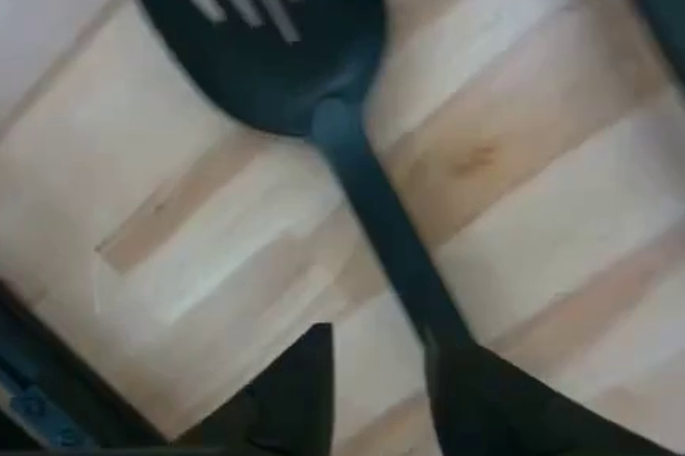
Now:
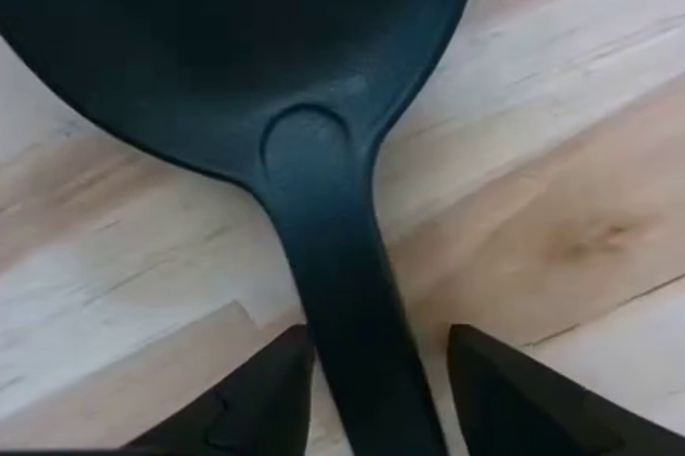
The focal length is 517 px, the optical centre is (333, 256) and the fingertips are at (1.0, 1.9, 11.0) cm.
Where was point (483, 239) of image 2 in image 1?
[412, 165]
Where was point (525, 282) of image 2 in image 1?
[440, 188]
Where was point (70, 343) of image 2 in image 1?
[208, 267]
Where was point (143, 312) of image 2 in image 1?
[240, 243]
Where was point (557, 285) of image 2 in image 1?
[458, 187]
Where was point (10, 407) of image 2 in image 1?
[182, 309]
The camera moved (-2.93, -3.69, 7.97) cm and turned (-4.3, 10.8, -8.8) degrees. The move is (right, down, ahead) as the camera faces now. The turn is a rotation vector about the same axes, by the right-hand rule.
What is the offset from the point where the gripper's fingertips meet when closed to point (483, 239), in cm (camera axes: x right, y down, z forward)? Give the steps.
In image 1: (412, 165)
Lens distortion: small
Without the rotation = (412, 165) rotated by (4.3, -10.8, 8.8) degrees = (331, 132)
Parallax in x = 331 - 483 = -152 px
Pixels from centre = 331 - 333 = -2 px
Depth = (focal length × move right - pixels from centre × move ahead) / parallax = (517 × (-2.93) - (-2) × 7.97) / (-152) = (-1514.81 - (-15.94)) / (-152) = -1498.87 / (-152) = 9.9 cm
Right of the camera = (x - centre x) × depth / focal length = (483 - 333) × 9.9 / 517 = 2.9 cm
Down from the camera = (y - centre y) × depth / focal length = (239 - 256) × 9.9 / 517 = -0.3 cm
From the fingertips = (right, down, depth) - fingertips = (2.9, -0.3, 9.9) - (1.0, 1.9, 11.0) = (1.9, -2.2, -1.1) cm
Between the fingers? no
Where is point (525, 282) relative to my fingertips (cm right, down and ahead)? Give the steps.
In image 1: (440, 188)
Lens distortion: small
Without the rotation = (440, 188) rotated by (4.3, -10.8, 8.8) degrees = (354, 160)
Parallax in x = 354 - 525 = -171 px
Pixels from centre = 354 - 333 = 21 px
Depth = (focal length × move right - pixels from centre × move ahead) / parallax = (517 × (-2.93) - 21 × 7.97) / (-171) = (-1514.81 - 167.37) / (-171) = -1682.18 / (-171) = 9.8 cm
Right of the camera = (x - centre x) × depth / focal length = (525 - 333) × 9.8 / 517 = 3.6 cm
Down from the camera = (y - centre y) × depth / focal length = (282 - 256) × 9.8 / 517 = 0.5 cm
From the fingertips = (right, down, depth) - fingertips = (3.6, 0.5, 9.8) - (1.0, 1.9, 11.0) = (2.6, -1.4, -1.2) cm
Between the fingers? maybe
